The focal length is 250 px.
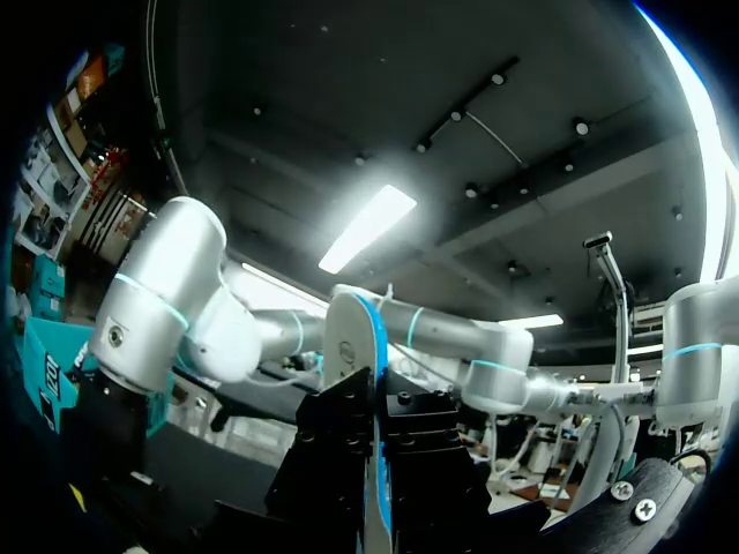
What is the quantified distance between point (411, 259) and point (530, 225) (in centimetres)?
163.5

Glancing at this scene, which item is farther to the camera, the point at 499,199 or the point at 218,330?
the point at 499,199

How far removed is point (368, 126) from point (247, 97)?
49.01 inches

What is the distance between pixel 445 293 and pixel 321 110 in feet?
10.488

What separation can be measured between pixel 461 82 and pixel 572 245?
6.715ft

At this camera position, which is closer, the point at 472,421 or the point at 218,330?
the point at 218,330

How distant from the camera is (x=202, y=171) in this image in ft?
8.105

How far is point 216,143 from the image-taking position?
6.901ft

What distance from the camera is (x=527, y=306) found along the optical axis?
349.9 cm

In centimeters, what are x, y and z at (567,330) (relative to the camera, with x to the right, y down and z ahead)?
(378.7, 93.4, 369.4)

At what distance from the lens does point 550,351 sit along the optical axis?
4147 millimetres

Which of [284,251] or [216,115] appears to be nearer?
[216,115]

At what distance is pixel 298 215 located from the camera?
3.106m

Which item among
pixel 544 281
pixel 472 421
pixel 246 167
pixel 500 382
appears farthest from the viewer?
pixel 544 281

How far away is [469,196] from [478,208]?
15.8 cm

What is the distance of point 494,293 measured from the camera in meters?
3.344

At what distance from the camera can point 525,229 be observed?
7.062 ft

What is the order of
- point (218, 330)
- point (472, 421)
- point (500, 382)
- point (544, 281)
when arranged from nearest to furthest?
point (218, 330) → point (500, 382) → point (472, 421) → point (544, 281)

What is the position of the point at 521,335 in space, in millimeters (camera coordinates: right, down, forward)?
(296, 106, 430)

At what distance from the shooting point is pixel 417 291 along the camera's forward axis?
408.4 cm

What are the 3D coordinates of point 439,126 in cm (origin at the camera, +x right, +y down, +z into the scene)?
(48.7, -121.9, 156.7)

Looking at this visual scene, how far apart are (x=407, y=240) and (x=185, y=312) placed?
2.988 m

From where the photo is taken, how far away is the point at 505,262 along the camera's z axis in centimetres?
276.2
